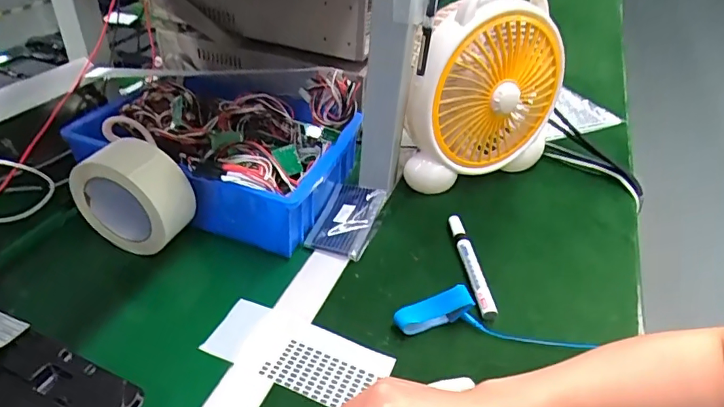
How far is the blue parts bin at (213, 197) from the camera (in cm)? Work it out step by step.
Edge pixels: (61, 132), (359, 132)
True span across the line of sight ≈ 36.0 cm
Apparent span = 359 - 61 = 298 px
Focal length ≈ 500 px
Depth = focal length * true span / apparent span = 500 * 36.0 / 298 = 60.4 cm
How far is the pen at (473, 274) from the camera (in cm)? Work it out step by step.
Edge pixels: (452, 215), (492, 320)
True span across the line of sight ≈ 12.1 cm
Apparent span = sqrt((492 - 452)^2 + (320 - 215)^2) = 112 px
Depth = focal length * true span / apparent span = 500 * 12.1 / 112 = 54.0 cm
